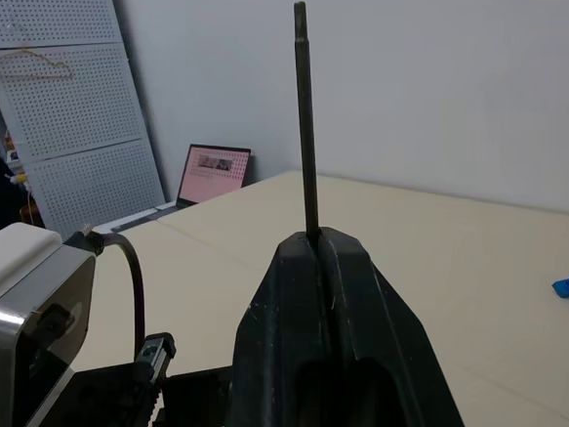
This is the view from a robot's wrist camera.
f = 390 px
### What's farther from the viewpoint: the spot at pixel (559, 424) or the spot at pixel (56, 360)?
the spot at pixel (559, 424)

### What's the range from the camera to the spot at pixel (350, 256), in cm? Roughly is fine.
roughly 8cm

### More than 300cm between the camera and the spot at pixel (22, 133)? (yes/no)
no

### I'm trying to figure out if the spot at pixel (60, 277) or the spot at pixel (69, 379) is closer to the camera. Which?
the spot at pixel (60, 277)

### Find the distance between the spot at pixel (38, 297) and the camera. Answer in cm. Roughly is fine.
roughly 10cm

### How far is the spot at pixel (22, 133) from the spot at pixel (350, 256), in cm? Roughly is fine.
roughly 141cm

